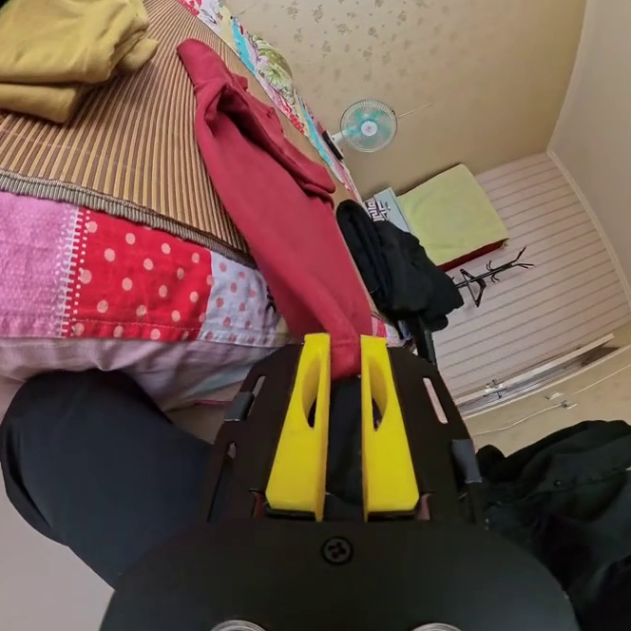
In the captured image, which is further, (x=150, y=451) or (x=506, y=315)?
(x=506, y=315)

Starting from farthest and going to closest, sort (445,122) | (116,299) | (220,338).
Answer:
(445,122) > (220,338) > (116,299)

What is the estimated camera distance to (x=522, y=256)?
102.85 inches

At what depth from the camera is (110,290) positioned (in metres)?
0.205

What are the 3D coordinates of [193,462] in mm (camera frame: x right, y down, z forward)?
(-149, 167, 274)

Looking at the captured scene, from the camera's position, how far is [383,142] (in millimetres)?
2051

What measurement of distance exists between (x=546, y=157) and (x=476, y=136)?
1.353 meters

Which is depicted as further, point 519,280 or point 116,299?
point 519,280

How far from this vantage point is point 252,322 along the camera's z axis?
1.275ft

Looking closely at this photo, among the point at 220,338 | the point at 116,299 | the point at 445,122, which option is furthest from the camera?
the point at 445,122

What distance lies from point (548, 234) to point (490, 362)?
180.9 centimetres

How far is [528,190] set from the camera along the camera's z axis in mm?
2624

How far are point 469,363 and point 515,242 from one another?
161.7 cm

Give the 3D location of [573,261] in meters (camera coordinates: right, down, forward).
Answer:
(3.063, -0.752, 2.274)

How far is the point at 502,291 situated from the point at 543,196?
1.495m

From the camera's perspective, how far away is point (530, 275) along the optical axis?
2548 millimetres

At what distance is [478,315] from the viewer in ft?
9.310

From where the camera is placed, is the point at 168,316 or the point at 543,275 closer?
the point at 168,316

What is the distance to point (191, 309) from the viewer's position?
0.291m

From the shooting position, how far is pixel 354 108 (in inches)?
76.06

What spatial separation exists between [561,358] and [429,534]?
3616 mm

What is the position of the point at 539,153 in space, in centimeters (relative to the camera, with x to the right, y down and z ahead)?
(302.0, -241.5, 257.2)

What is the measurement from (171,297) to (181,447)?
17.5cm
